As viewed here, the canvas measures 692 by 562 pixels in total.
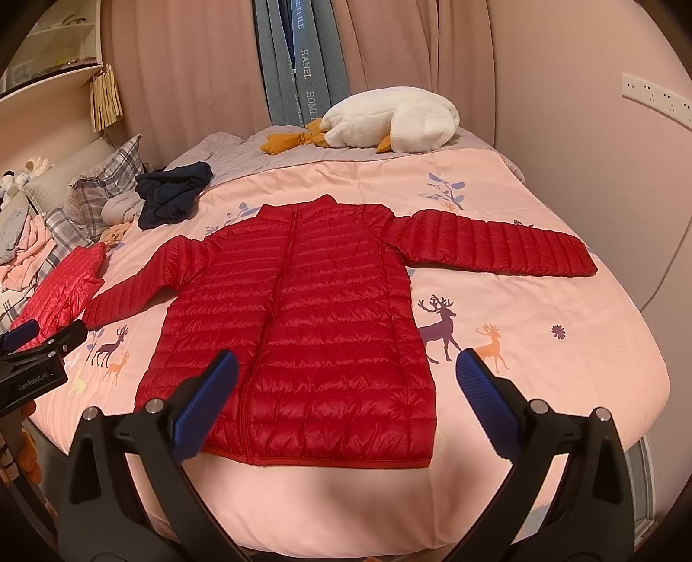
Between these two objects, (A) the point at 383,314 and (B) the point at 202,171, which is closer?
(A) the point at 383,314

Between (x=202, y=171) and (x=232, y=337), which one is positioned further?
(x=202, y=171)

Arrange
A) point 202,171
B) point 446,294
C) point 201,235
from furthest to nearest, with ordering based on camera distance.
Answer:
point 202,171
point 201,235
point 446,294

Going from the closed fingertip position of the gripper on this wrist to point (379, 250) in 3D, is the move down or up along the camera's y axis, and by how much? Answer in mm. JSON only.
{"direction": "up", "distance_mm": 78}

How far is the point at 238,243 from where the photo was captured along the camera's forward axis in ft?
1.74

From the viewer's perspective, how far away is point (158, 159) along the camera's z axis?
130.1cm

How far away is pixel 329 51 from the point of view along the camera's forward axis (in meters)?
1.01

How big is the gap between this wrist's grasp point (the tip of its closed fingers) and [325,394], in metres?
0.16

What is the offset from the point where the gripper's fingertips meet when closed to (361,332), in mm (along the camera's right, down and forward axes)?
(18, 37, 203)

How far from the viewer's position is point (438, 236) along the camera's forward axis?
0.45m

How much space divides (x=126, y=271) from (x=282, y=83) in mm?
1192

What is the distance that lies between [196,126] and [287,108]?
0.58 metres

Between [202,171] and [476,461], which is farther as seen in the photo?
[202,171]

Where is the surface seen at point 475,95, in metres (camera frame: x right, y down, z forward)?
(0.730, -1.013, 1.121)

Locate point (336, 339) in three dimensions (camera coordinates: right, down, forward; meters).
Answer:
(-0.013, 0.081, 0.327)

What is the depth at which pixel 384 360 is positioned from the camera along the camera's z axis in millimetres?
293

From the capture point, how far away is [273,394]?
261mm

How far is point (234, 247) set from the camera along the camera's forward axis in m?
0.52

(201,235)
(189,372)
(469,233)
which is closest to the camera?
(189,372)

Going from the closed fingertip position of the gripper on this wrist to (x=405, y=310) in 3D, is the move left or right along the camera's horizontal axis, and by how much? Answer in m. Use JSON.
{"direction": "right", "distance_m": 0.080}

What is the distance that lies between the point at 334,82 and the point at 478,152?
0.90 meters

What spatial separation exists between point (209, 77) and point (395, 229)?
57.33 inches

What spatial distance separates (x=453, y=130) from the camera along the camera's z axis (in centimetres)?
74.3

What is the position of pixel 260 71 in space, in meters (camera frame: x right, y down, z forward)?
(-0.463, -1.091, 1.064)

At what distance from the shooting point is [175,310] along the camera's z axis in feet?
1.31

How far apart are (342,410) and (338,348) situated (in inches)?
3.32

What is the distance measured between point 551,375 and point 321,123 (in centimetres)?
102.2
